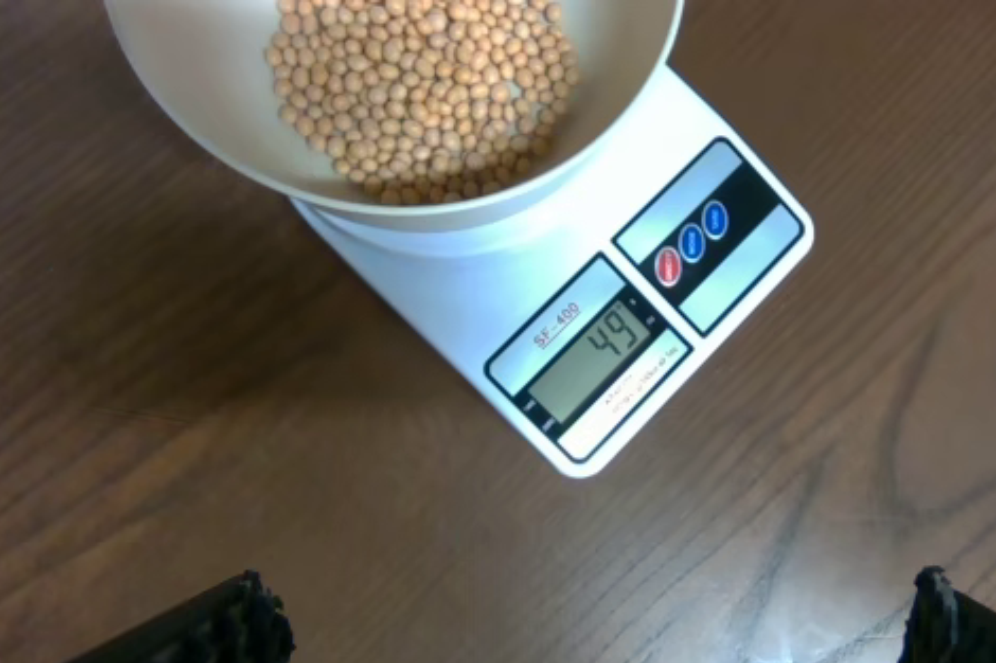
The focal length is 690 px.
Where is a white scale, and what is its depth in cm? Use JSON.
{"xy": [607, 287], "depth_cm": 27.6}
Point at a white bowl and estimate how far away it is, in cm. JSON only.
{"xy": [193, 41], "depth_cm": 21.8}
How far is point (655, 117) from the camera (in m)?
0.28
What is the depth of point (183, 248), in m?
0.28
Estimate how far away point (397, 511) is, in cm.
27.6
